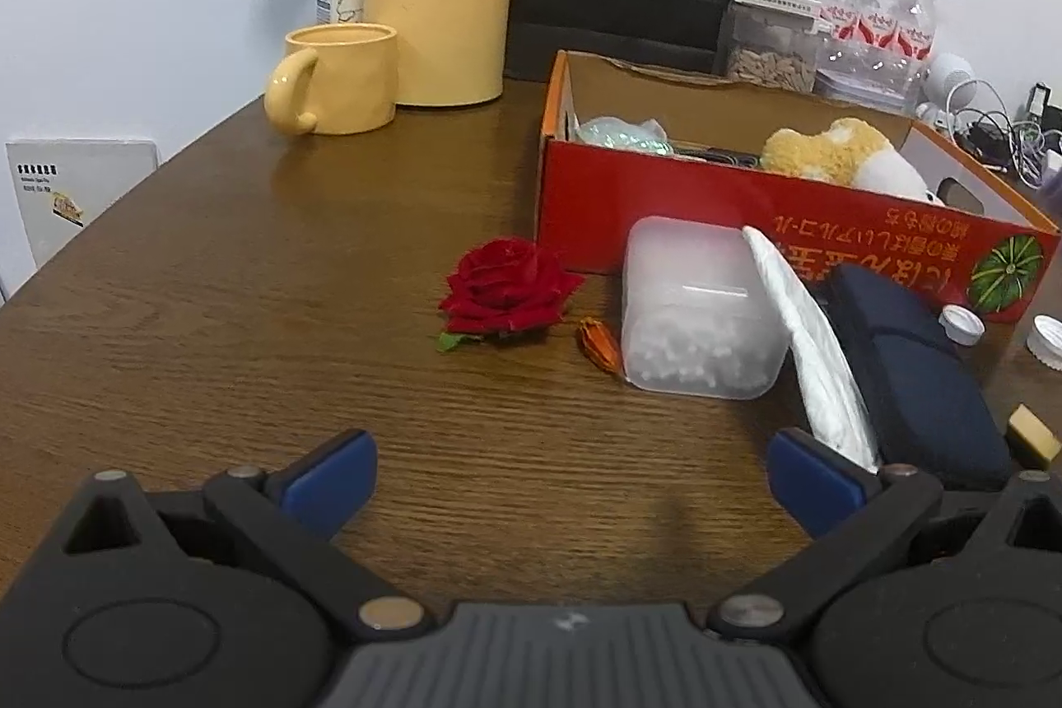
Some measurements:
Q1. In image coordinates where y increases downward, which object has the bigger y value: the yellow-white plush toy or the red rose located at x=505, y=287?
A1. the red rose

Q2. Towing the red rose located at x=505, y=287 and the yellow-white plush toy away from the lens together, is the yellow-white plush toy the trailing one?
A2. no

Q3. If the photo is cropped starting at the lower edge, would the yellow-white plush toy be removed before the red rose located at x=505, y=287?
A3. no

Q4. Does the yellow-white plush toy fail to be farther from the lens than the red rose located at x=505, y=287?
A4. no

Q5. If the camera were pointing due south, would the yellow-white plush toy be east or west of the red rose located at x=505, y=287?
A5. west

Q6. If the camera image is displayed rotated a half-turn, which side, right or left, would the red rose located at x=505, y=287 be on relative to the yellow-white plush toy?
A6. right

